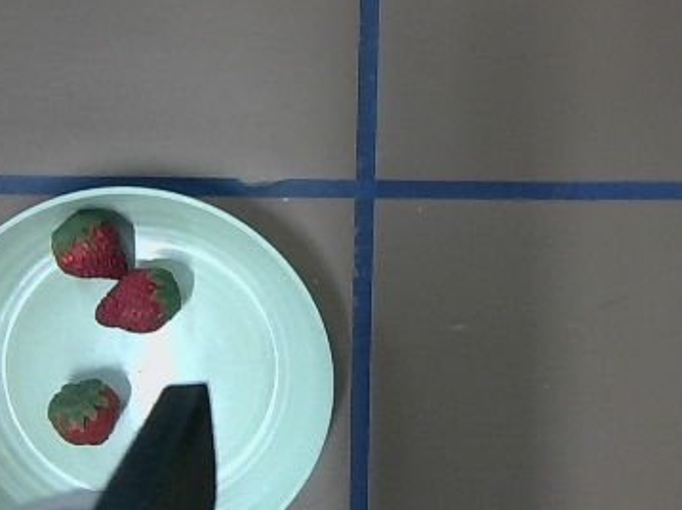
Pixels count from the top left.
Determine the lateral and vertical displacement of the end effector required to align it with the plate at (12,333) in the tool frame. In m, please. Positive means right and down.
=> (-0.221, 0.094)
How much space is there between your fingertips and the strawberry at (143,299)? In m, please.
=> 0.302
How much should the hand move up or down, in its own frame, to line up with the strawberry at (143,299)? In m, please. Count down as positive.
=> 0.069
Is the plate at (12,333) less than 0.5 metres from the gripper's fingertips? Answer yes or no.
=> yes
